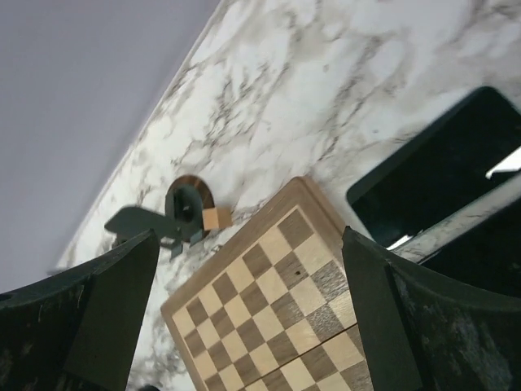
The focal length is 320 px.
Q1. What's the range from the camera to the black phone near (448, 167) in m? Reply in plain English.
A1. Roughly 0.259 m from the viewpoint.

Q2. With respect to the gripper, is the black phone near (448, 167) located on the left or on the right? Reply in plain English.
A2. right

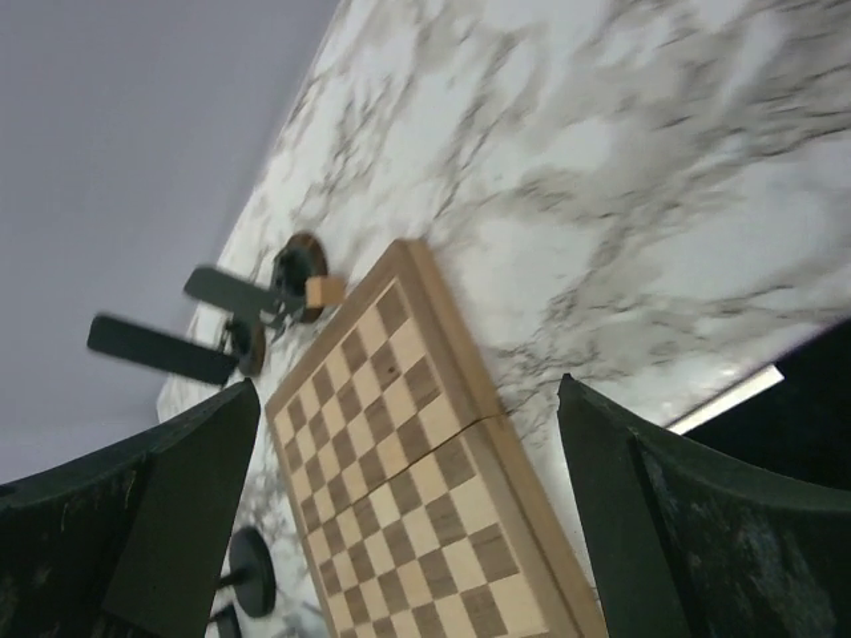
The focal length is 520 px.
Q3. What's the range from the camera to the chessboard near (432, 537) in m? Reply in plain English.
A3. Roughly 0.358 m from the viewpoint.

